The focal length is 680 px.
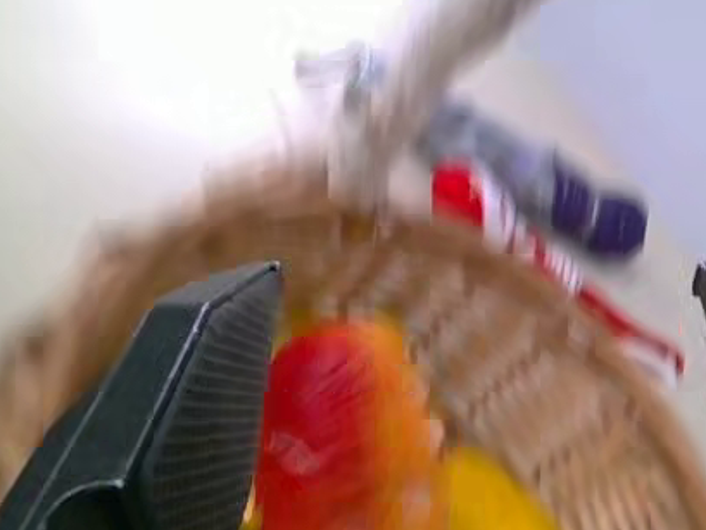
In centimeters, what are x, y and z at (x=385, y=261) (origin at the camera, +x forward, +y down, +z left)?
(23.1, -0.1, -1.2)

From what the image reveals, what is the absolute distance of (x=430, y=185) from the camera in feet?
1.390

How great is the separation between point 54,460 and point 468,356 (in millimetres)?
200

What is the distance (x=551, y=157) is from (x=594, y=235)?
6.3cm

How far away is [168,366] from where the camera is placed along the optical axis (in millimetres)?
69

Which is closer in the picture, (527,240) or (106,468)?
(106,468)

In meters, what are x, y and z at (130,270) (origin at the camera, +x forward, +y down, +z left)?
(0.157, 0.001, 0.049)

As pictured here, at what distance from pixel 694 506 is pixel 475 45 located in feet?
0.473

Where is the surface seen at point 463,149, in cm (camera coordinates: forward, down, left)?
(43.5, -7.5, -7.2)

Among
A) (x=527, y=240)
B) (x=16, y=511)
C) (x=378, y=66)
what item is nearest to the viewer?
(x=16, y=511)

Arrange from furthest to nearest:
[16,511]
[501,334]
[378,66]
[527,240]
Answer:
[527,240] → [501,334] → [378,66] → [16,511]

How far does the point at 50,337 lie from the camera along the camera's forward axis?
0.139 metres

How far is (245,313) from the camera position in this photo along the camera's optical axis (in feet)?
0.290

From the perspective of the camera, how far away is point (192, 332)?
0.240ft

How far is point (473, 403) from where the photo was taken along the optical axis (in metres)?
0.250

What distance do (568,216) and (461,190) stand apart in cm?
11.1

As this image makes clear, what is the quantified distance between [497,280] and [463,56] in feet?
0.309

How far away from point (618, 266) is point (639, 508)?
12.37 inches

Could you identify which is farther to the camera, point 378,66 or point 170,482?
point 378,66

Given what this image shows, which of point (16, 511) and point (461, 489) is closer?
point (16, 511)

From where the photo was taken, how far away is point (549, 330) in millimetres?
233

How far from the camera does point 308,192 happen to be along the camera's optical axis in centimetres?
19.6

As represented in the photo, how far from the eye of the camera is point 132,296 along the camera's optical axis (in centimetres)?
15.9
